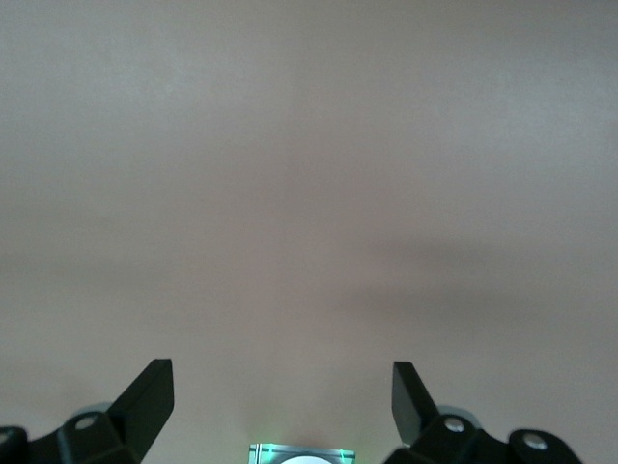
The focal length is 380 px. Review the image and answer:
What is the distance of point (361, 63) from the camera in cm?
52.9

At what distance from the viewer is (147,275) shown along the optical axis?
0.598 m

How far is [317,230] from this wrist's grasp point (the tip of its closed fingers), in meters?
0.427

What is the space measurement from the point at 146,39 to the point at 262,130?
201mm

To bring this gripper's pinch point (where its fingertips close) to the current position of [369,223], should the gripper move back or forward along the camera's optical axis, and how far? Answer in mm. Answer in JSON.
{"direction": "forward", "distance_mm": 421}

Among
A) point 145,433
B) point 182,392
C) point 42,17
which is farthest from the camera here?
point 182,392

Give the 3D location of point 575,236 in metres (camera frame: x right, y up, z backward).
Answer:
(0.425, -0.005, -0.597)

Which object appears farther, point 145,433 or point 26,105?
point 26,105

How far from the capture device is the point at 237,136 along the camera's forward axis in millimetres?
549

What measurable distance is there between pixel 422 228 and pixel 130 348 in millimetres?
523

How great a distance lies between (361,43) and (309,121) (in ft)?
0.424

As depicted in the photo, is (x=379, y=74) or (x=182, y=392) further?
(x=182, y=392)

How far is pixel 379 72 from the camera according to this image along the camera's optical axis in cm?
53.2

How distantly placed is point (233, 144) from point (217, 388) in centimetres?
41.6

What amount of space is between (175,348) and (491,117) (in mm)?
624

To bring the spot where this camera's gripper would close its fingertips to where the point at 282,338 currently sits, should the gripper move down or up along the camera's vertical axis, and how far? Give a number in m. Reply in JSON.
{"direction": "down", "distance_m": 0.118}

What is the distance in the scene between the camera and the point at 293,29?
517mm

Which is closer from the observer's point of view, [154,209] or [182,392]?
[154,209]

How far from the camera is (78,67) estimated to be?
52.2cm

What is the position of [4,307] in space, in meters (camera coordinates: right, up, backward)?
(-0.502, -0.122, -0.605)

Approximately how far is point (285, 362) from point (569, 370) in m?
0.503

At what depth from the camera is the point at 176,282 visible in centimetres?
60.2

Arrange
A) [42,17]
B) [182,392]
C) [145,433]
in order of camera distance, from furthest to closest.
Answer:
[182,392]
[42,17]
[145,433]

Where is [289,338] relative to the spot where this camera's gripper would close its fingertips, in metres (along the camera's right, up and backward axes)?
(-0.027, -0.118, -0.466)

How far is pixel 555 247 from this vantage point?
60.1 centimetres

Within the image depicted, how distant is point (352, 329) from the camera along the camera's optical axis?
2.061ft

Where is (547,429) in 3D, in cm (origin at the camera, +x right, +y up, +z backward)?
(43.7, -36.4, -68.6)
